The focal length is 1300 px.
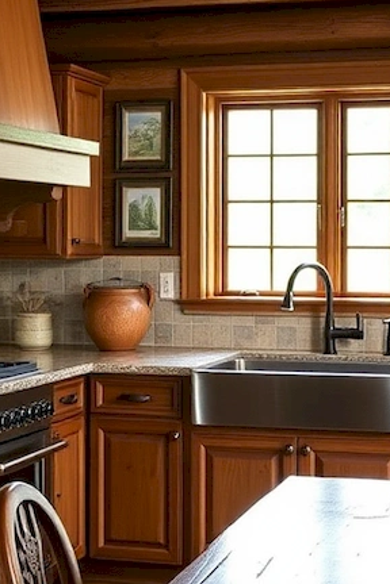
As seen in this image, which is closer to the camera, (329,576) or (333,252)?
(329,576)

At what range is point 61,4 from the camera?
563 cm

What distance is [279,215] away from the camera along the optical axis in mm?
5934

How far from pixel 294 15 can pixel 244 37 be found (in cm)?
24

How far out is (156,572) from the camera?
5424 millimetres

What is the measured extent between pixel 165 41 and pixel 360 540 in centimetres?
352

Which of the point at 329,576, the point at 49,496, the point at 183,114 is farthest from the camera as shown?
the point at 183,114

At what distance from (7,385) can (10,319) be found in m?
1.63

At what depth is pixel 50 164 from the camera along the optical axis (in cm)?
479

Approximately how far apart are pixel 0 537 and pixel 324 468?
298 centimetres

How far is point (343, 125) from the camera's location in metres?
5.77

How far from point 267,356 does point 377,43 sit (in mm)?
1421

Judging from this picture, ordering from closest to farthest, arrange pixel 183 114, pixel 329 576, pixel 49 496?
pixel 329 576
pixel 49 496
pixel 183 114

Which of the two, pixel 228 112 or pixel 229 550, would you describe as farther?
pixel 228 112

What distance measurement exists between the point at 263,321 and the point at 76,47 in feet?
4.86

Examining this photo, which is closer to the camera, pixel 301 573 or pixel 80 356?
pixel 301 573

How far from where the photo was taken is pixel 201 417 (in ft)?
16.9

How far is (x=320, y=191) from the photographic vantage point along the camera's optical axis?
582 cm

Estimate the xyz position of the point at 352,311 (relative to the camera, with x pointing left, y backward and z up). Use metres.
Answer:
(-0.70, -5.72, -0.09)

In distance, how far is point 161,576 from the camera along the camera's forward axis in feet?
17.8

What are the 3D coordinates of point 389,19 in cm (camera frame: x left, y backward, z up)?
(-81, -538, 113)

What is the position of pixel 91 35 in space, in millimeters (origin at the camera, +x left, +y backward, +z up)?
(460, -5780, 1140)

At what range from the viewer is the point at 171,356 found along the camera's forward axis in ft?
18.2
